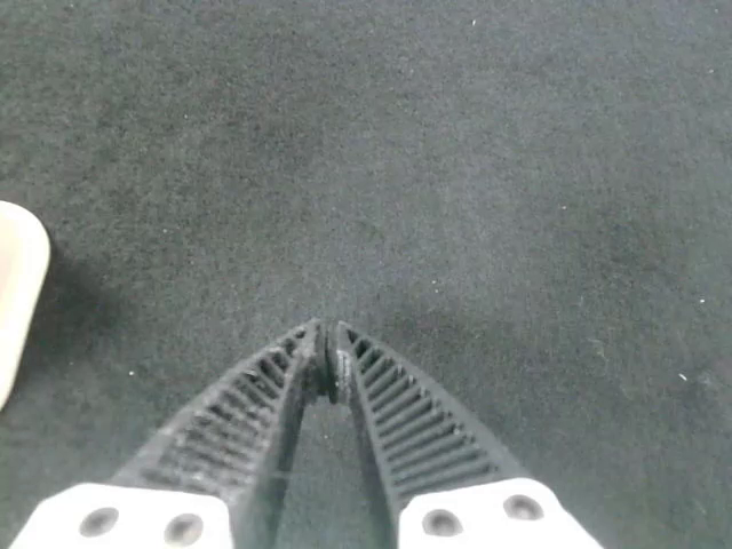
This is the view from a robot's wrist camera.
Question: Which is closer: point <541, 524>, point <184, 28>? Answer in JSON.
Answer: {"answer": "point <541, 524>"}

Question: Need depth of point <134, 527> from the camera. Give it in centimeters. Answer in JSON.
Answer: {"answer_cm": 7.0}

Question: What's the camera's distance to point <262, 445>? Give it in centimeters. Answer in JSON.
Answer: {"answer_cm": 9.2}

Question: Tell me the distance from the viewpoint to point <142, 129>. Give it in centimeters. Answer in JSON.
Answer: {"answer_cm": 17.8}

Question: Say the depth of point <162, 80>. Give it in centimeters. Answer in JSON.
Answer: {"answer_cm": 18.4}

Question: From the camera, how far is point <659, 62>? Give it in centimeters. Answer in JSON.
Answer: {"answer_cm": 20.8}

